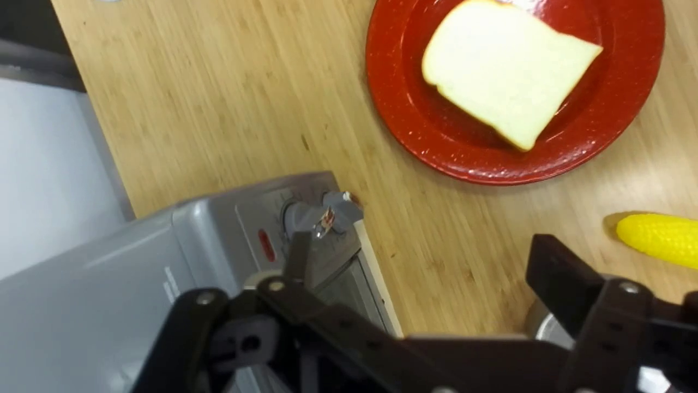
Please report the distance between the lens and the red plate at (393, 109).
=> 40.8cm
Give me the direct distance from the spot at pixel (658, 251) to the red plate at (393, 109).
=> 27.4cm
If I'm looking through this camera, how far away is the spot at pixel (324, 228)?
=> 26.7cm
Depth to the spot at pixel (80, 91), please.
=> 54.9cm
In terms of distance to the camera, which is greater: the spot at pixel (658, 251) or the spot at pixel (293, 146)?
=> the spot at pixel (293, 146)
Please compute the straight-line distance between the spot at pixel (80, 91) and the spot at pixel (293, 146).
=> 33.1cm
